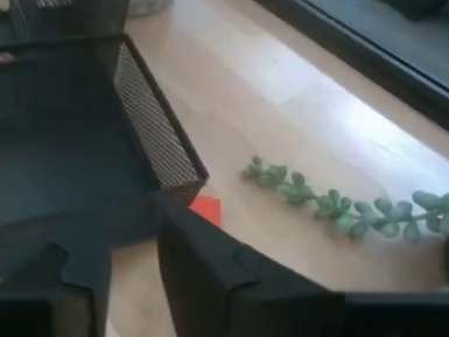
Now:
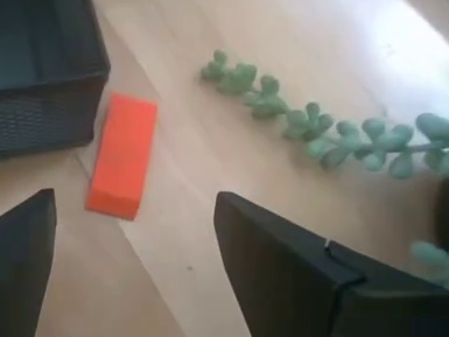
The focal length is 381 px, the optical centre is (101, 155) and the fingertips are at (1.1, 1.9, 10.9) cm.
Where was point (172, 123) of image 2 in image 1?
[231, 212]
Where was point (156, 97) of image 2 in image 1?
[216, 193]
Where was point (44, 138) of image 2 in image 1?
[149, 230]
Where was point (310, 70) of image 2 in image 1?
[322, 165]
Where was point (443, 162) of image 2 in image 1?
[441, 226]
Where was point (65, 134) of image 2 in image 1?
[158, 227]
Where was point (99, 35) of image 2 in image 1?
[197, 155]
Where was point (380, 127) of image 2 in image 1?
[388, 203]
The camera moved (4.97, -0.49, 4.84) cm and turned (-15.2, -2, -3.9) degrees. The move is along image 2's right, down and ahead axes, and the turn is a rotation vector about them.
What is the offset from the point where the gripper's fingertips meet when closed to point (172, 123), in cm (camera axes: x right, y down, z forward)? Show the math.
Match in image 1: (231, 212)
Lens distortion: small
Corrected for the turn = (231, 212) rotated by (15.2, 2, 3.9) degrees = (244, 120)
Disparity in x = 244 − 172 = 72 px
Pixels from centre = 244 − 101 = 143 px
Depth = (focal length × move right − pixels from centre × move ahead) ÷ disparity = (381 × 4.97 − 143 × 4.84) ÷ 72 = (1893.57 − 692.12) ÷ 72 = 1201.45 ÷ 72 = 16.7 cm
Right of the camera = (x − centre x) × depth ÷ focal length = (172 − 101) × 16.7 ÷ 381 = 3.1 cm
Down from the camera = (y − centre y) × depth ÷ focal length = (123 − 155) × 16.7 ÷ 381 = -1.4 cm
Offset = (right, down, depth) − fingertips = (3.1, -1.4, 16.7) − (1.1, 1.9, 10.9) = (2.0, -3.3, 5.8) cm
If I closed now, would that point be between the fingertips? no
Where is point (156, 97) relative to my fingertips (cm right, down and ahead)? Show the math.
Match in image 1: (216, 193)
Lens distortion: small
Corrected for the turn = (216, 193) rotated by (15.2, 2, 3.9) degrees = (232, 100)
Disparity in x = 232 − 156 = 76 px
Pixels from centre = 232 − 101 = 131 px
Depth = (focal length × move right − pixels from centre × move ahead) ÷ disparity = (381 × 4.97 − 131 × 4.84) ÷ 76 = (1893.57 − 634.04) ÷ 76 = 1259.53 ÷ 76 = 16.6 cm
Right of the camera = (x − centre x) × depth ÷ focal length = (156 − 101) × 16.6 ÷ 381 = 2.4 cm
Down from the camera = (y − centre y) × depth ÷ focal length = (97 − 155) × 16.6 ÷ 381 = -2.5 cm
Offset = (right, down, depth) − fingertips = (2.4, -2.5, 16.6) − (1.1, 1.9, 10.9) = (1.3, -4.4, 5.7) cm
If I closed now, would that point be between the fingertips? no
